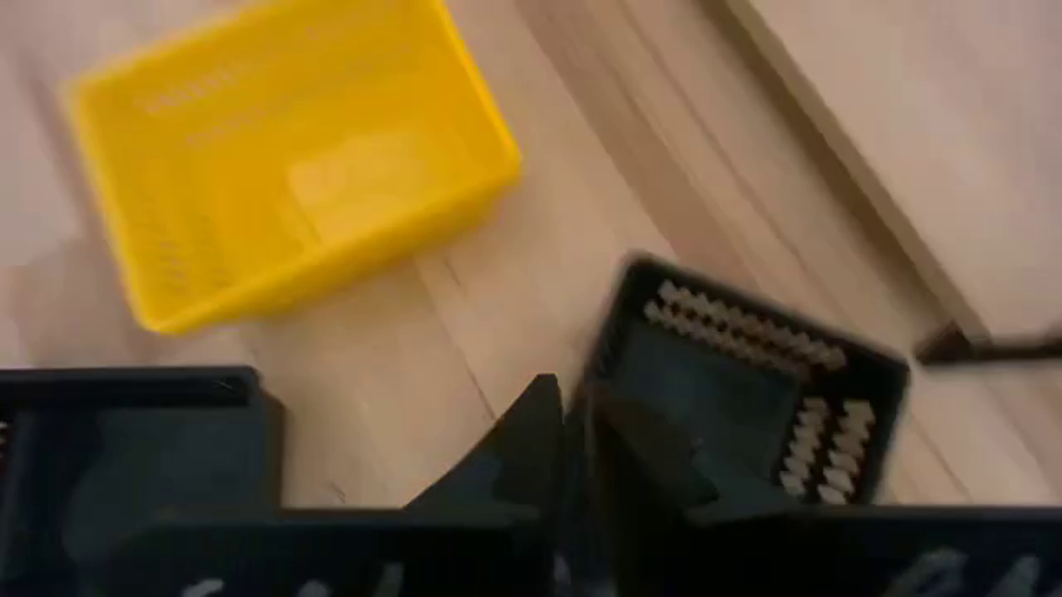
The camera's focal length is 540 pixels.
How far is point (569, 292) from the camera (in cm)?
26.2
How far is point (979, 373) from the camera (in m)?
0.247
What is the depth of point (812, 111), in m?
0.251
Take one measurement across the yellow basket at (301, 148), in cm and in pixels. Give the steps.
Physical size ≈ 15.4 cm
Edges: (107, 224), (476, 71)
Apparent size = sqrt((476 - 107)^2 + (224 - 71)^2) = 399 px
